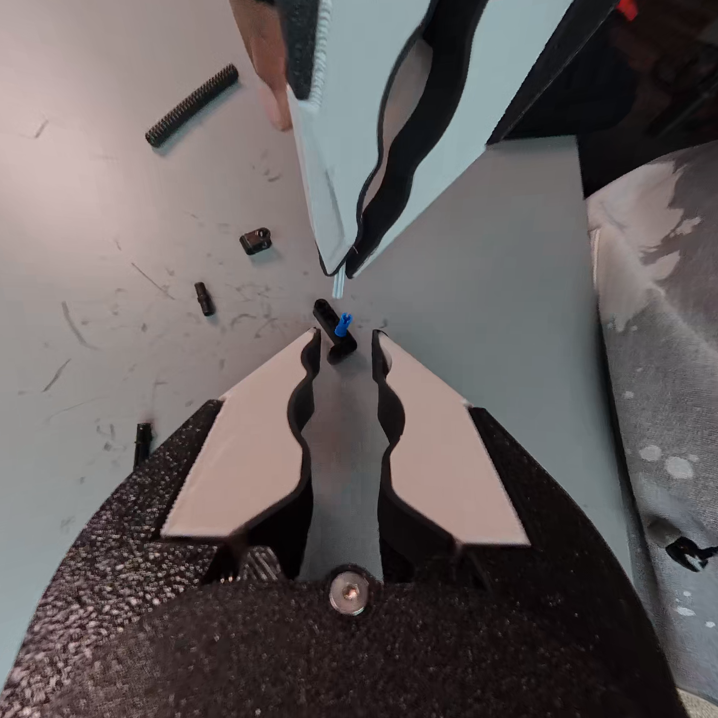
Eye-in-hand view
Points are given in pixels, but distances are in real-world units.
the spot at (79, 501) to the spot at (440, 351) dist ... 7 inches
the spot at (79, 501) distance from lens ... 5 inches
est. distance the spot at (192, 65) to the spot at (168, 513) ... 10 inches
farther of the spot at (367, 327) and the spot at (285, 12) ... the spot at (367, 327)
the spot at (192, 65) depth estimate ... 8 inches
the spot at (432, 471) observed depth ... 3 inches
